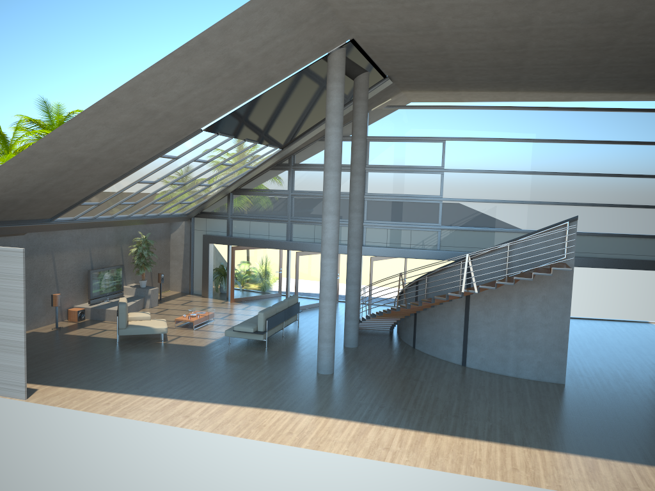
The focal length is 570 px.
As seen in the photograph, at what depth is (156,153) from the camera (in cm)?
1290

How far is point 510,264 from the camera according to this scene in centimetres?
1248

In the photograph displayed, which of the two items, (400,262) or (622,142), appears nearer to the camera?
(622,142)

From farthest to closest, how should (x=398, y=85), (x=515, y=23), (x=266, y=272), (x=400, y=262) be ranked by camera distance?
(x=266, y=272) → (x=400, y=262) → (x=398, y=85) → (x=515, y=23)

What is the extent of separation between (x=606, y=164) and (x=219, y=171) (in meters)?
11.5

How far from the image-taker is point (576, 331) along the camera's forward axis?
1726 cm

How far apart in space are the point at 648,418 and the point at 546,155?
29.3 feet

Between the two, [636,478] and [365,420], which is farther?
[365,420]

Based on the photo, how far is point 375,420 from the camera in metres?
9.89

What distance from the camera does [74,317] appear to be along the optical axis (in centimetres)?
1622

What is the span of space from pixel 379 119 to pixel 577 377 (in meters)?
9.53

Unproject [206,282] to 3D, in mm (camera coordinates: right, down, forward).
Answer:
(-4348, 1326, 20454)

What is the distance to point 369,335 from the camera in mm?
15900

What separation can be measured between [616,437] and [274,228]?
1249 cm

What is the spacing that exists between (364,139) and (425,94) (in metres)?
4.73

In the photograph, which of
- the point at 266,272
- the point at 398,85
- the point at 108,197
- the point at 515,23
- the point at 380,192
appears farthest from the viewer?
the point at 266,272

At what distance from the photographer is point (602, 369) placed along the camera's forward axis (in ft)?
44.0

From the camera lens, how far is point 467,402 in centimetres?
1094

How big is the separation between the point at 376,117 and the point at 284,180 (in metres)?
3.71

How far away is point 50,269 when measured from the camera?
15.7m

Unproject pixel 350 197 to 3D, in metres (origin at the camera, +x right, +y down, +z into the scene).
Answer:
(0.59, -1.22, 14.29)

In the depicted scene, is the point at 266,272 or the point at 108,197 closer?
the point at 108,197

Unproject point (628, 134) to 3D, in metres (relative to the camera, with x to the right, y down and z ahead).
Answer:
(8.92, -3.29, 16.81)
